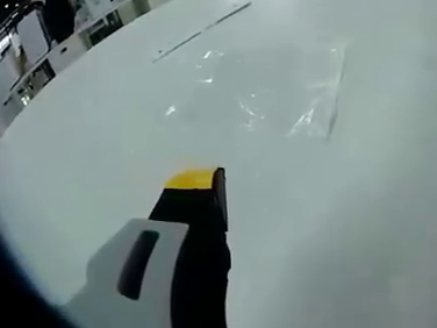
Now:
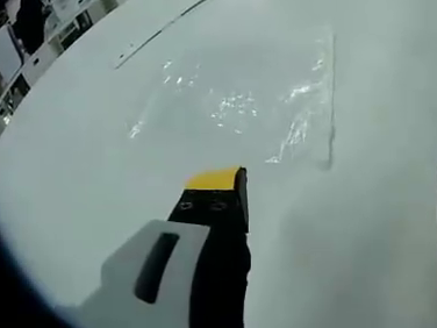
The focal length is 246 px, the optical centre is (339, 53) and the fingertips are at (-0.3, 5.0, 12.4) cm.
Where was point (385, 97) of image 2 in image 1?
[383, 100]
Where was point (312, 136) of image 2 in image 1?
[318, 131]
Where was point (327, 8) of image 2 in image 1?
[344, 25]
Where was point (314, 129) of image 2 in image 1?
[321, 125]
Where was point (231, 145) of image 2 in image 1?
[251, 134]
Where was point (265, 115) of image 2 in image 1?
[282, 112]
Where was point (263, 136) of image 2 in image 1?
[277, 131]
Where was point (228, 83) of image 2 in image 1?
[254, 84]
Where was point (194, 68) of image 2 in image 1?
[224, 69]
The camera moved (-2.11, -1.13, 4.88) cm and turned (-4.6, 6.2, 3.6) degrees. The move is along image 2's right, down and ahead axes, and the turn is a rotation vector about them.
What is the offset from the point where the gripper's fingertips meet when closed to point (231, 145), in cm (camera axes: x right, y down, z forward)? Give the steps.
In image 1: (251, 134)
Lens distortion: too large to triangulate
Depth by eye ≈ 18.5 cm
Right of the camera ≈ -9.1 cm
Down from the camera ≈ 7.9 cm
From the fingertips = (right, down, depth) − fingertips = (-9.1, 7.9, 18.5) − (-0.3, 5.0, 12.4) = (-8.8, 2.9, 6.1) cm
Between the fingers? no
